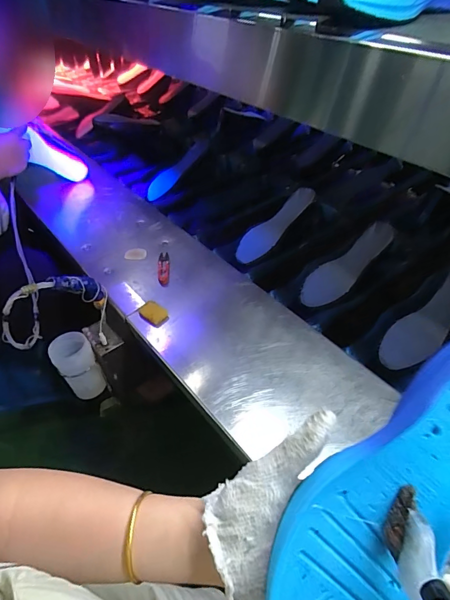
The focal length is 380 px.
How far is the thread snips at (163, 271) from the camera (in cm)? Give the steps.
Opposite edges: (163, 252), (163, 286)
Physical size ≈ 7.1 cm
Size in pixels = 286 - 252 = 34 px
Distance = focal length · physical size / size in pixels = 380 · 7.1 / 34 = 79.4 cm
